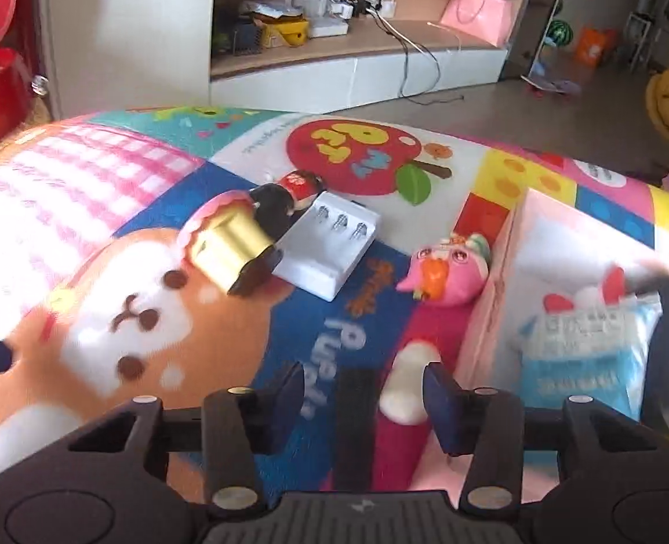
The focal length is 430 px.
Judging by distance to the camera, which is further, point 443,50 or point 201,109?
point 443,50

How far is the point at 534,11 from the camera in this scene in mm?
1882

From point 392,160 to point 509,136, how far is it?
152.6cm

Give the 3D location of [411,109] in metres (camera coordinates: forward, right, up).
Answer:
(1.635, 0.305, 0.652)

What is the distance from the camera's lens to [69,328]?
217 mm

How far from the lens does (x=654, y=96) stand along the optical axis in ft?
4.331

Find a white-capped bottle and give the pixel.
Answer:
[406,388]

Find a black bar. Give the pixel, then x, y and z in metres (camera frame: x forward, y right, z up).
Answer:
(357, 417), at (0.210, 0.011, -0.074)

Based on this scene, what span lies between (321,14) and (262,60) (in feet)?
1.491

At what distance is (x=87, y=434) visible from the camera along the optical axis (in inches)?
2.76

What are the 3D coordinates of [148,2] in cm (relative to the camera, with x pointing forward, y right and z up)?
(81.7, -45.8, 63.9)

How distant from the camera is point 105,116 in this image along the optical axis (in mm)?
399

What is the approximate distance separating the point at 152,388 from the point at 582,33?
4.324 m

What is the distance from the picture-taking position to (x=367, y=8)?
1.597m

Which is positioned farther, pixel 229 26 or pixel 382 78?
pixel 382 78

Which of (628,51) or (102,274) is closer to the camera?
(102,274)

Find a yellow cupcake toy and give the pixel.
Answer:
(229,249)

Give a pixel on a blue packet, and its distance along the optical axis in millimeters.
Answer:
(583,359), 188 millimeters

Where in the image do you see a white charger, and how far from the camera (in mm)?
[334,249], 269 mm

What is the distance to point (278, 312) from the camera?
249 millimetres

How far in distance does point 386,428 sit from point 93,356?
0.533 feet

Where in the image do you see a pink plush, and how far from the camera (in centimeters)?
[444, 272], 24.1 centimeters

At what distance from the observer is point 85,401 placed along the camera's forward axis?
19.1 cm
